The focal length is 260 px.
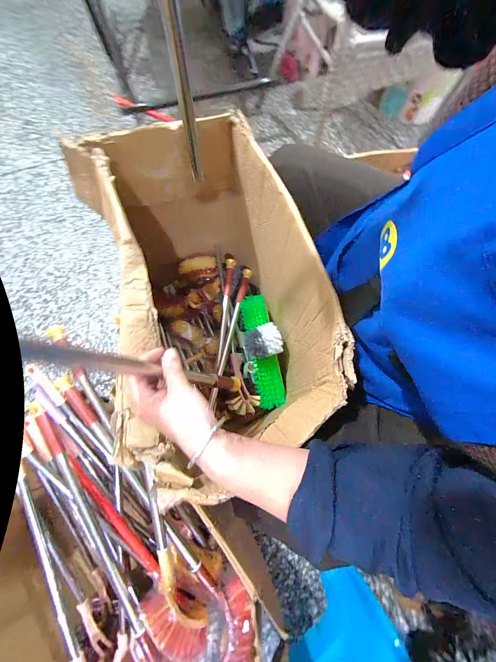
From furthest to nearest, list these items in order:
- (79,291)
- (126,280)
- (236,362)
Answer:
(79,291), (236,362), (126,280)

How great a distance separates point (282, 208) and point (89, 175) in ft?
1.032

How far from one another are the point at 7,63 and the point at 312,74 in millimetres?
1405

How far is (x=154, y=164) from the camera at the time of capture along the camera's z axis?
0.471 metres

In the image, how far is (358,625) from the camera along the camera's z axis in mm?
536

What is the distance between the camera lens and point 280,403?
644 mm

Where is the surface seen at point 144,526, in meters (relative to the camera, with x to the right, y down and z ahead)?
(-0.223, 0.423, 0.562)

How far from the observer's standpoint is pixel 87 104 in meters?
1.130

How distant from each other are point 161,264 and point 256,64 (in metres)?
1.301

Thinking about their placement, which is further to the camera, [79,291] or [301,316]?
[79,291]

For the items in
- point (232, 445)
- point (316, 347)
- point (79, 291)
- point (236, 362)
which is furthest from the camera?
point (79, 291)

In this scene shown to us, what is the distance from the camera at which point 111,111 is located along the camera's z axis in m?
1.121

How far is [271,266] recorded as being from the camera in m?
0.588

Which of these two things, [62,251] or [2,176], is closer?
[62,251]

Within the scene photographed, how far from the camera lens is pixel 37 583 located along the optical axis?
0.574 meters

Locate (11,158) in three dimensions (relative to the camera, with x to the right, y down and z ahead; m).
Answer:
(-0.950, -0.691, 1.043)

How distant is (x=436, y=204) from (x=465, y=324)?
0.088m

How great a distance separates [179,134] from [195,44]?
46.00 inches

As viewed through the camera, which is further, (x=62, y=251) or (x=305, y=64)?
(x=305, y=64)

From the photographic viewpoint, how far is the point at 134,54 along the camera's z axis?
1.156 meters

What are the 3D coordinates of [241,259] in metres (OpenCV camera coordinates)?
(-0.023, -0.231, 0.836)

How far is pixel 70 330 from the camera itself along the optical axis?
83.6 centimetres

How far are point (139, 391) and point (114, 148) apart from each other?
0.408 m
